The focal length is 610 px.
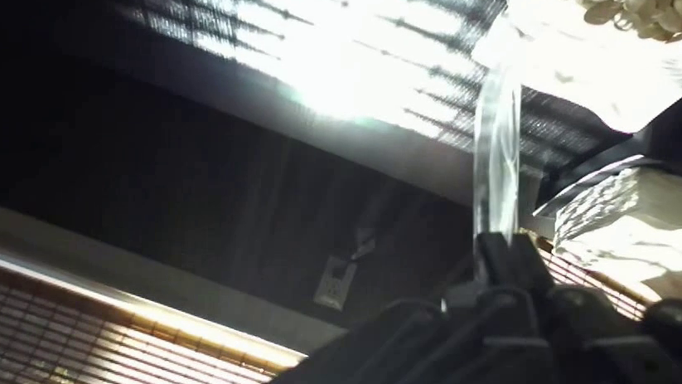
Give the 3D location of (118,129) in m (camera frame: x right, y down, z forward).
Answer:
(-0.503, -0.142, 1.446)

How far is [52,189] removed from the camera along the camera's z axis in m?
1.397

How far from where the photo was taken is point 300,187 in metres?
1.463

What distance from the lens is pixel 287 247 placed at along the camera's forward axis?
1.463 metres

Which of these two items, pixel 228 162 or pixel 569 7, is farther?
pixel 228 162

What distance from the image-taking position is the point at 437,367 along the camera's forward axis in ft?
0.391

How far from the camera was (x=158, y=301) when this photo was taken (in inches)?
55.31

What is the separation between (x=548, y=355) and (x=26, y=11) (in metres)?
0.911

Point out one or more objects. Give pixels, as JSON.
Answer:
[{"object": "lid", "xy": [497, 153]}]

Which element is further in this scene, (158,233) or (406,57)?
(158,233)

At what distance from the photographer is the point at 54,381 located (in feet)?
4.595

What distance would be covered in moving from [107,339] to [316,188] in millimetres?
579

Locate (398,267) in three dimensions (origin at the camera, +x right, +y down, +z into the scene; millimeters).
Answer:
(144, 188, 1505)

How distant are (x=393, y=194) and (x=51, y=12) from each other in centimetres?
82.4

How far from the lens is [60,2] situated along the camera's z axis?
2.562 ft

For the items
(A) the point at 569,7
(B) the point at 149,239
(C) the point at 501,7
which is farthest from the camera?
(B) the point at 149,239

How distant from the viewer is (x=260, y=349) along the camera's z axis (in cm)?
145.5

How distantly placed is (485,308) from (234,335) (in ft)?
4.521
